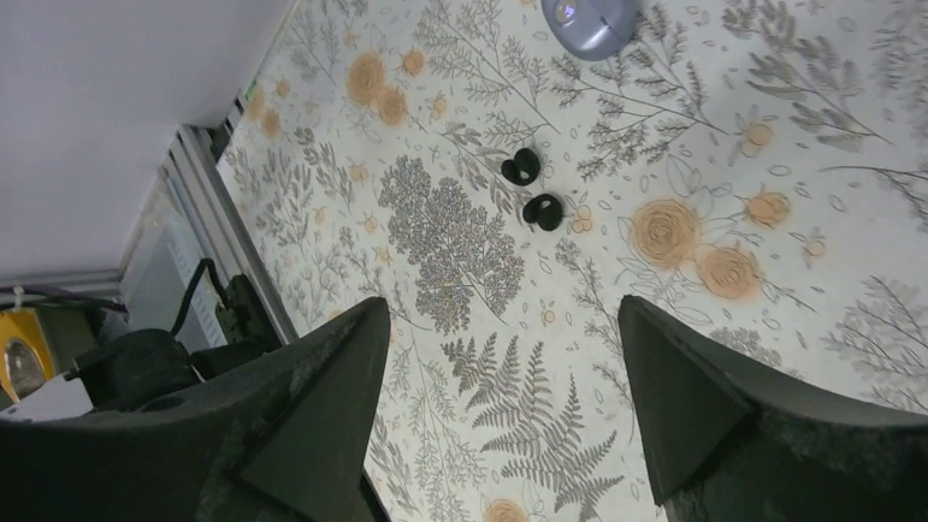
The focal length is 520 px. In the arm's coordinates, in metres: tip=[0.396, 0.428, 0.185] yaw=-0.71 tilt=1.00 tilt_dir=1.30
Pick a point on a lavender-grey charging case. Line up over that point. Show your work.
Lavender-grey charging case: at (589, 3)
Going straight down, the gripper lands at: (679, 271)
Gap right in the image: about -0.040 m
Gap up in the image: about 0.150 m
Image right, in the arm's axes = (cos(yaw), sin(yaw)) = (cos(-0.71), sin(-0.71)) = (0.758, -0.652)
Image up, in the arm's axes = (-sin(yaw), cos(yaw)) = (0.652, 0.758)
Move = gap right * image right + gap up * image up = -0.040 * (0.758, -0.652) + 0.150 * (0.652, 0.758) = (0.067, 0.140) m
New position = tip + move = (0.396, 0.428) + (0.067, 0.140) = (0.463, 0.568) m
Distance to move = sqrt(0.067^2 + 0.140^2) = 0.155 m
Lined up before moving (within 0.02 m)? 0.155 >= 0.02, so no
